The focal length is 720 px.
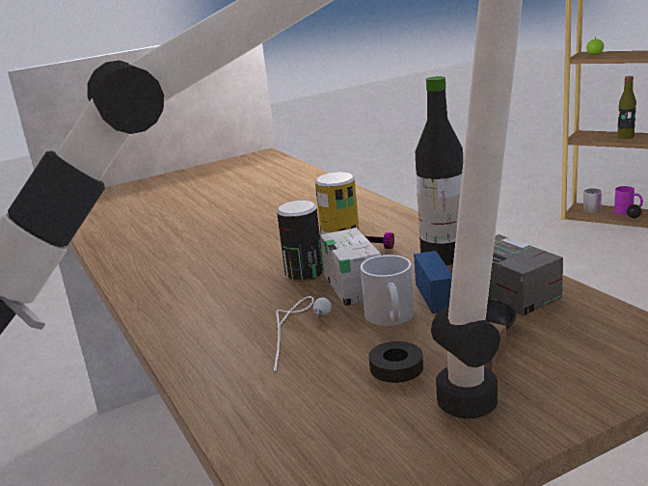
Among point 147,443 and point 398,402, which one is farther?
point 147,443

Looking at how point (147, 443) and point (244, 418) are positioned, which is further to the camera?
point (147, 443)

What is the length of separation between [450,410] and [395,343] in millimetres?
148

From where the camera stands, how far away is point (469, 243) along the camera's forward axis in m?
0.763

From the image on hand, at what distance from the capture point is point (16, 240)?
21.96 inches

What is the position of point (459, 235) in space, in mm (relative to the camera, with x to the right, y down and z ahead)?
(143, -8, 770)

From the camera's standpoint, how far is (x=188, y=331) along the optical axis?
1.079m

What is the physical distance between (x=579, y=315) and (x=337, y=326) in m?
0.336

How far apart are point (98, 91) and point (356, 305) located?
24.83 inches

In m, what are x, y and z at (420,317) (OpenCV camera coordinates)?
(0.140, 0.108, 1.048)

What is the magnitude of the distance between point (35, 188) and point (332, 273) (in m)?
0.640

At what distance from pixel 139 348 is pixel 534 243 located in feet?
6.749

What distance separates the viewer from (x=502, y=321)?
3.289ft

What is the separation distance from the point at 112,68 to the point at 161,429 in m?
1.524

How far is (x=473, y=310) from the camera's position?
0.784 meters

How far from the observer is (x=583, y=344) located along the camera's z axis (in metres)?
0.941

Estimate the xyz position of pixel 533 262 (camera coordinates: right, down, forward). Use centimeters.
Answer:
(29.5, 2.8, 102.7)

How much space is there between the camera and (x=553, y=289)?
1.043m

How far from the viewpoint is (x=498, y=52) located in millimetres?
698

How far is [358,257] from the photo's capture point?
1.082m
